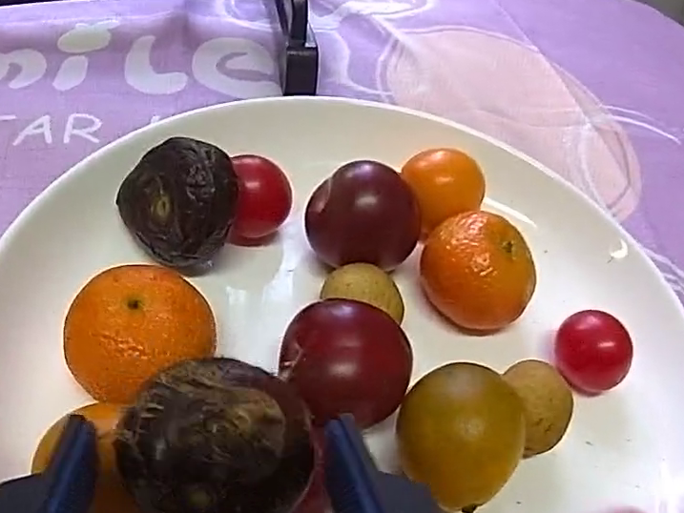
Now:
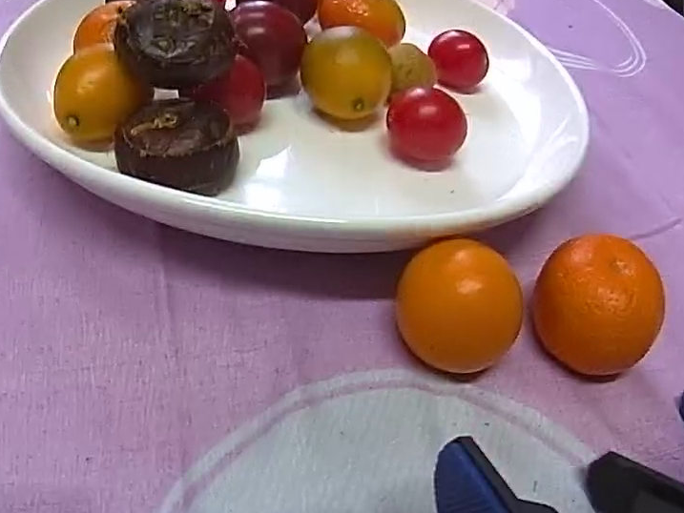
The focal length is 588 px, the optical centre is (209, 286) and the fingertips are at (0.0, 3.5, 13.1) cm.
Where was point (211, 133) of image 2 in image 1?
out of view
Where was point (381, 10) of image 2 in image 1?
[510, 274]
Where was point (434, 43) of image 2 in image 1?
[570, 327]
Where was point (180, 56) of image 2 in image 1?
out of view
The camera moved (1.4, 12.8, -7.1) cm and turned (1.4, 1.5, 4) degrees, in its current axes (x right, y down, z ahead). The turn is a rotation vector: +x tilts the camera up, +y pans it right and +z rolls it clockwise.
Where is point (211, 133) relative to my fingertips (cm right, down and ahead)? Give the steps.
Same point in image 1: out of view, so can't triangulate
Depth by eye ≈ 18.7 cm
Right of the camera = (x - centre x) * depth / focal length = (211 - 209) * 18.7 / 588 = 0.1 cm
Down from the camera = (y - centre y) * depth / focal length = (133 - 286) * 18.7 / 588 = -4.9 cm
From the fingertips = (right, down, depth) - fingertips = (0.1, -4.9, 18.7) - (0.0, 3.5, 13.1) = (0.1, -8.4, 5.6) cm
Between the fingers? no
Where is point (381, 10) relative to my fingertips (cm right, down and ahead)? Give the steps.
Same point in image 1: (510, 274)
Lens distortion: too large to triangulate
Depth by eye ≈ 25.5 cm
Right of the camera ≈ 8.4 cm
Down from the camera ≈ -13.4 cm
From the fingertips = (right, down, depth) - fingertips = (8.4, -13.4, 25.5) - (0.0, 3.5, 13.1) = (8.4, -16.9, 12.4) cm
Between the fingers? no
